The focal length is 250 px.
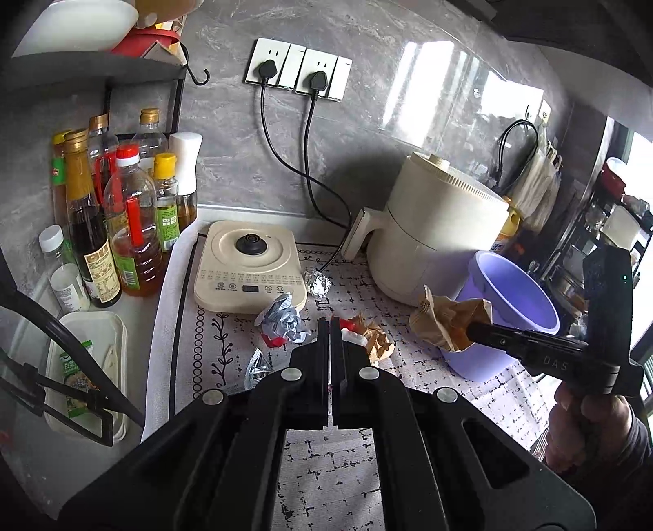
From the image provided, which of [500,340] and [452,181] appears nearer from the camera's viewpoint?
[500,340]

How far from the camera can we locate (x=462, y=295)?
36.0cm

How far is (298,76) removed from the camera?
1.146 ft

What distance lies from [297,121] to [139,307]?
413 mm

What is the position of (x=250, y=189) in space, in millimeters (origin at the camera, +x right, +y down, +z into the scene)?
(-151, -145, 472)

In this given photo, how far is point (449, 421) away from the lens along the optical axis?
5.4 cm

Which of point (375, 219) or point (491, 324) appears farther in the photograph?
point (375, 219)

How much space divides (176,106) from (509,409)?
794 mm

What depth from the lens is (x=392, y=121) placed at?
44.7cm

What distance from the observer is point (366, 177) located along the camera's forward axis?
51.7 centimetres

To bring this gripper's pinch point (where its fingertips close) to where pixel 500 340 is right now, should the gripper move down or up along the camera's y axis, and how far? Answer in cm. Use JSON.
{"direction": "down", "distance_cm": 3.0}

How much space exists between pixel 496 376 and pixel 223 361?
1.555ft

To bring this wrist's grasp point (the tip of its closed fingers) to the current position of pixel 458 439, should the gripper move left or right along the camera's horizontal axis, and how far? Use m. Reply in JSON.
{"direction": "right", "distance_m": 0.035}

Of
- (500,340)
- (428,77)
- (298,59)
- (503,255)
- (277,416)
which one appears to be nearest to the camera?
(277,416)

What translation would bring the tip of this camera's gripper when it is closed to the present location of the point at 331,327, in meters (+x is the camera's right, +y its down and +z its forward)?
(0.003, -0.004, -0.014)

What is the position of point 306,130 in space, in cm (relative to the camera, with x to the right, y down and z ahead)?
(-3.5, -23.9, 41.4)

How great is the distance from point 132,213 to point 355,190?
1.417 ft

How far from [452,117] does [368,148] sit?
0.231 meters

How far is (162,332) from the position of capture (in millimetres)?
261

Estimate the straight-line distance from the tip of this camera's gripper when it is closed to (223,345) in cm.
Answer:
23.0

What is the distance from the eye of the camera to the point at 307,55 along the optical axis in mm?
325

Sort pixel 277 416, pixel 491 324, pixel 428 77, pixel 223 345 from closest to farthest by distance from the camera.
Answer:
1. pixel 277 416
2. pixel 491 324
3. pixel 223 345
4. pixel 428 77

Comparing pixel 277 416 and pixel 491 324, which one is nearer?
pixel 277 416

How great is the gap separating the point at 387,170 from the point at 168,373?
21.48 inches

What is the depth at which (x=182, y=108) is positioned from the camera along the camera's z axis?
1.086ft

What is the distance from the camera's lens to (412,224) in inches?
15.41

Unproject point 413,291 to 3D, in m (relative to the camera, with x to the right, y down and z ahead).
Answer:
(0.159, 0.054, 0.436)
